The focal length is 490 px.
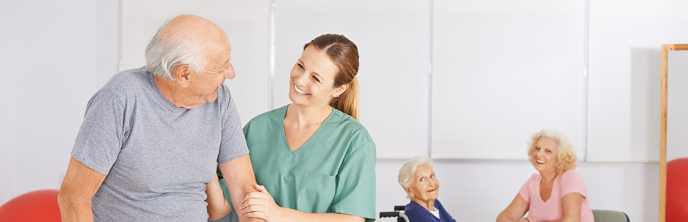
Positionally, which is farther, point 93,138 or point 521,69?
point 521,69

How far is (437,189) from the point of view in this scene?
2.95 meters

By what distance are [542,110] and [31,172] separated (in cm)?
402

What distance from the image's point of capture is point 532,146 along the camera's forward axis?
10.4 feet

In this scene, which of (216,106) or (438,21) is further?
(438,21)

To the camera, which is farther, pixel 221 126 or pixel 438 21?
pixel 438 21

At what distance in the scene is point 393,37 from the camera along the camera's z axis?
3.76 metres

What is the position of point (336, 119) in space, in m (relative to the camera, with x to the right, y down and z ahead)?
(-0.03, 0.03, 1.75)

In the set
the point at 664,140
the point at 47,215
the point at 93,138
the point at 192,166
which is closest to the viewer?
the point at 93,138

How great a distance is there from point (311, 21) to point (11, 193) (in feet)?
8.77

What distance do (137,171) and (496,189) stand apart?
10.3 feet

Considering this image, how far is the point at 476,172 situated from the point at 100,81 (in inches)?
120

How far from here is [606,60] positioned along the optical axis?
3785mm

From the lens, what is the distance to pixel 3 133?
3674mm

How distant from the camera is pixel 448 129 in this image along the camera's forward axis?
12.4 ft

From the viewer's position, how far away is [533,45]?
3.79 metres

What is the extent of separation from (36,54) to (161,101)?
3080 mm

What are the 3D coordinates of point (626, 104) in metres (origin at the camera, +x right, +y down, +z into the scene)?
(2.21, -0.05, 3.79)

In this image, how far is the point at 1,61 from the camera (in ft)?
11.9

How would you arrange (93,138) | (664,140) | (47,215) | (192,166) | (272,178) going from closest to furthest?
1. (93,138)
2. (192,166)
3. (272,178)
4. (47,215)
5. (664,140)

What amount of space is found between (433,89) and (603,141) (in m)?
1.40

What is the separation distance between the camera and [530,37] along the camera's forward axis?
12.4 ft

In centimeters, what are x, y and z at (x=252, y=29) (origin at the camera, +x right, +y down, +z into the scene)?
(-71, -63, 377)
